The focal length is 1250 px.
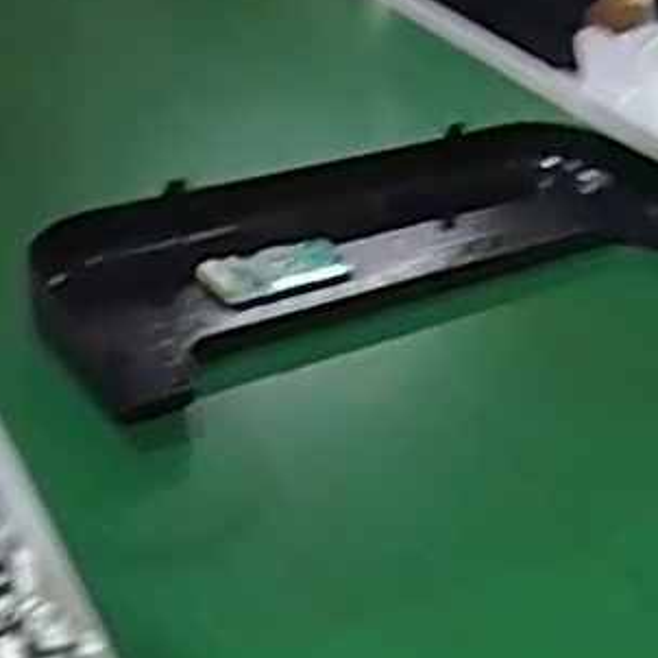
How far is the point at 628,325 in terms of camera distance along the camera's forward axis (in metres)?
0.85

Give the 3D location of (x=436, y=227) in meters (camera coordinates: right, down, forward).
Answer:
(0.082, -0.077, 0.948)

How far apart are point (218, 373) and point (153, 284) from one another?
104 mm

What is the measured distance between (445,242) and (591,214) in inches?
5.62

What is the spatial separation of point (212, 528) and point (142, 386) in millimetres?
87

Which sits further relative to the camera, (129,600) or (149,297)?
(149,297)

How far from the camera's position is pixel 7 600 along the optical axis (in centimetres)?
55.1

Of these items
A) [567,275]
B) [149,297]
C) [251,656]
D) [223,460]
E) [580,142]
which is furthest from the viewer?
[580,142]

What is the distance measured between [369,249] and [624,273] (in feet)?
0.62

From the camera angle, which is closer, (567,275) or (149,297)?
(149,297)

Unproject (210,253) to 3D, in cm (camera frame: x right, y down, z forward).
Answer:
(-8.0, -5.1, 85.0)

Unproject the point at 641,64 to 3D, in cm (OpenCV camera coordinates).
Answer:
(46.3, -39.2, 182.6)

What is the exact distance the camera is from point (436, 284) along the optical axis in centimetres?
85.5

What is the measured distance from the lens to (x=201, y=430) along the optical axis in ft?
2.26

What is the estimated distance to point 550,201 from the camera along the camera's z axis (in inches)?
39.36

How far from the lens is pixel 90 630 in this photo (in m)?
0.56

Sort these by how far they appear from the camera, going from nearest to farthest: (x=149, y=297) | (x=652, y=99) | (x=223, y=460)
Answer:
(x=223, y=460), (x=149, y=297), (x=652, y=99)

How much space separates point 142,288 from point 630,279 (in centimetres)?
35.2

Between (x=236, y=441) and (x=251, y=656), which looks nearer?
(x=251, y=656)

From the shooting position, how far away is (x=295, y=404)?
2.265 feet

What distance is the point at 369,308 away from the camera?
0.82 m

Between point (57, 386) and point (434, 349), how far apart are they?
23.0cm

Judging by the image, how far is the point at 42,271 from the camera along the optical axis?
771 millimetres
